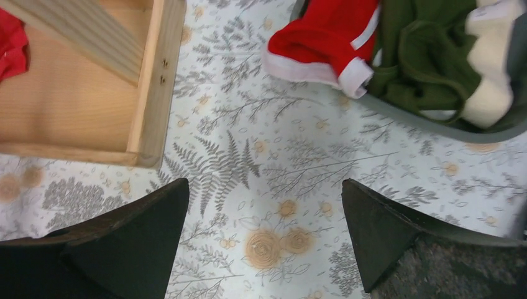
Operator: Which side edge of the image, right or left, would the grey tray at pixel (511, 126) reach if pushed sideways along the longest route out?
A. right
B. left
Robot: B. left
Operator: Would swinging the camera left bring the wooden beam at pixel (76, 21) closer to the middle of the image?
A. no
B. yes
Robot: B. yes
Operator: During a right-to-left gripper sweep in the camera's view, is the wooden beam at pixel (76, 21) reached after or before the gripper's present spot?
A. after
B. before
Robot: A. after
